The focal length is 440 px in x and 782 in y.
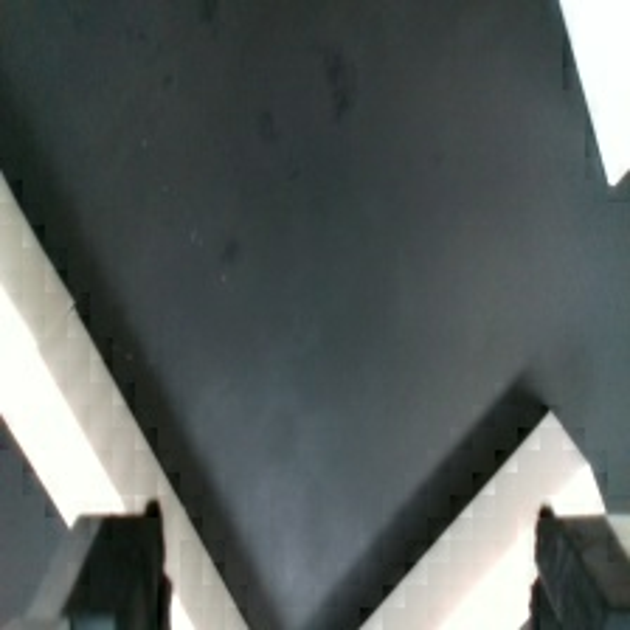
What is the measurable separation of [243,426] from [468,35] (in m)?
0.134

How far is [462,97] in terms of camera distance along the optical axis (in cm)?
18.3

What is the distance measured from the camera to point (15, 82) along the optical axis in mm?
175

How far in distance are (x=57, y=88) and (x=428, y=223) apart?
0.154 m

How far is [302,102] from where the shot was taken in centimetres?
18.1

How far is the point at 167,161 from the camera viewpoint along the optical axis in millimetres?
182

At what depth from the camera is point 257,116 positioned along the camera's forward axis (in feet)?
0.594

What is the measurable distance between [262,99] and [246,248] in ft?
0.117

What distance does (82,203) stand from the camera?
18.4cm

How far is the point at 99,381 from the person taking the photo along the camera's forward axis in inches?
7.41

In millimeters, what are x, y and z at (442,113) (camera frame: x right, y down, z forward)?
(51, -46, 184)

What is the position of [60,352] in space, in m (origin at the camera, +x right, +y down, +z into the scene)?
(-0.100, 0.009, 0.173)

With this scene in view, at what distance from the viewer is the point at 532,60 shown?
0.182 m

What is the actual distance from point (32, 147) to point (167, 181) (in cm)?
5.3

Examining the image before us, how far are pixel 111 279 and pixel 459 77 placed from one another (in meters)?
0.153

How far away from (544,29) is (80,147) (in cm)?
18.9

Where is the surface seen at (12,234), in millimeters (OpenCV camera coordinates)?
(-119, -16, 173)

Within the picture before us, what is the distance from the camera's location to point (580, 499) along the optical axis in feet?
0.600
